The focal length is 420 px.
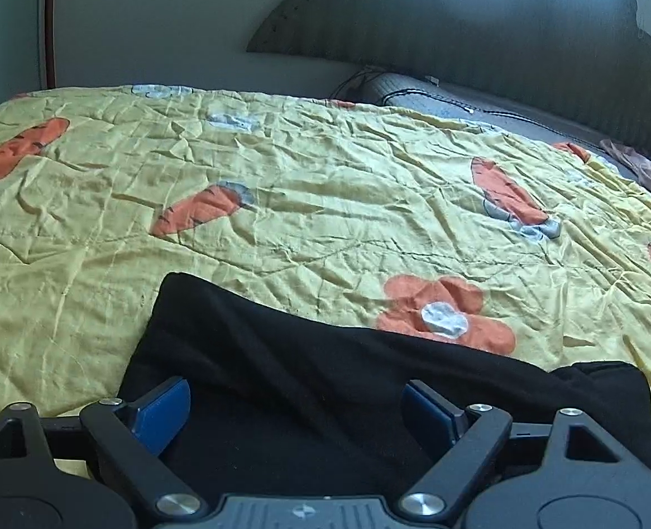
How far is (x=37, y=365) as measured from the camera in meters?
0.18

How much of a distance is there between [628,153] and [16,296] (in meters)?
1.68

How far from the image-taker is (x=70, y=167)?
1.174ft

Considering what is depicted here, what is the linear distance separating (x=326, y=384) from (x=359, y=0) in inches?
53.82

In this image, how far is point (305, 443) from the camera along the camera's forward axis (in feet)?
0.52

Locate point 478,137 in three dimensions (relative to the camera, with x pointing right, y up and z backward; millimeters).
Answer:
(271, 225, -677)

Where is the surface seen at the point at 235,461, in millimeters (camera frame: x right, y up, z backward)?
(-34, -76, -146)

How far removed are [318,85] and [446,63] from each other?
0.46 meters

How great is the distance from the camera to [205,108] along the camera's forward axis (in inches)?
21.84

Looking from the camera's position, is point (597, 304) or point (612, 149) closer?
point (597, 304)

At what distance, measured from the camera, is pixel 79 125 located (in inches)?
17.63

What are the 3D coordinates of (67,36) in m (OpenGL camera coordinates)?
(-0.907, 0.839, -1.117)

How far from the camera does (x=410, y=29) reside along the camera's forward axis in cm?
123.9

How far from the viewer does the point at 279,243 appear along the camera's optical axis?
31.0 cm

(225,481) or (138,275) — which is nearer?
(225,481)

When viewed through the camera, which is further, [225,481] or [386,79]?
[386,79]

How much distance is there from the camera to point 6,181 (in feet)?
1.02

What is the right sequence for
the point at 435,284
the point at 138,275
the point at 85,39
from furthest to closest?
the point at 85,39, the point at 435,284, the point at 138,275

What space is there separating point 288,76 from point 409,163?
0.99 metres

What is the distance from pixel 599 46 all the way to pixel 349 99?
1136 millimetres

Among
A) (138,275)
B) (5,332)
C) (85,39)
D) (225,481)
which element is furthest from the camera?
(85,39)

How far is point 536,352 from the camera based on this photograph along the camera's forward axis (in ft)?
0.84

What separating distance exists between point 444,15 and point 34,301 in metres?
1.46
